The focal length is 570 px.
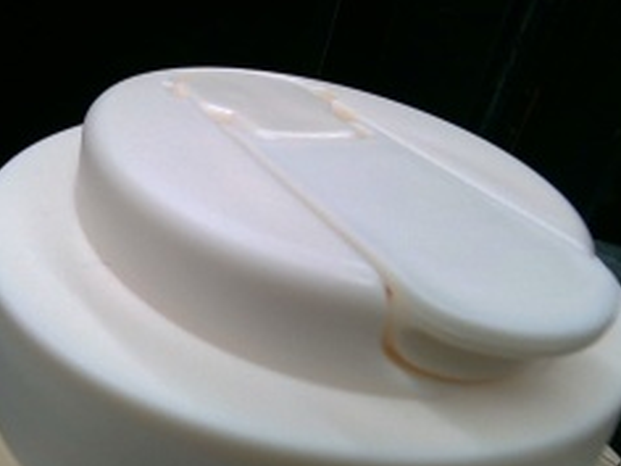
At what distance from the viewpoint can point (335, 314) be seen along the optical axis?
0.180ft

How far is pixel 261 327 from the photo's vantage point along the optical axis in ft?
0.181

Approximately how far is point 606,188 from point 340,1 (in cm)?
84.0

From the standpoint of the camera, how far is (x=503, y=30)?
152.5 centimetres

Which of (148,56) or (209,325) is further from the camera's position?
(148,56)

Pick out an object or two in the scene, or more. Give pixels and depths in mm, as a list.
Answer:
- white lid (293, 288): 54 mm

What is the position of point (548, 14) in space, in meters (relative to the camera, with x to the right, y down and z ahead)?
(0.650, -0.608, 1.678)

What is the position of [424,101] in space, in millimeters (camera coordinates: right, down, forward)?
(317, -375, 1680)

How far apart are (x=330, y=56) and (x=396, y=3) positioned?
0.733 feet

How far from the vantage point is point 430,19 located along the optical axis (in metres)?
1.606

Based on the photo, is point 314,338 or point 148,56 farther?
point 148,56

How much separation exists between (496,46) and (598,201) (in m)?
0.478

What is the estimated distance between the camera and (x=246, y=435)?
5.0 centimetres

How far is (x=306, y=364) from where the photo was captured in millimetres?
56

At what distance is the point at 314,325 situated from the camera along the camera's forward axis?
2.17 inches

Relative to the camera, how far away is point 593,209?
1607 mm

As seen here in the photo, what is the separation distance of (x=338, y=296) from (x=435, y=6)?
1685 mm
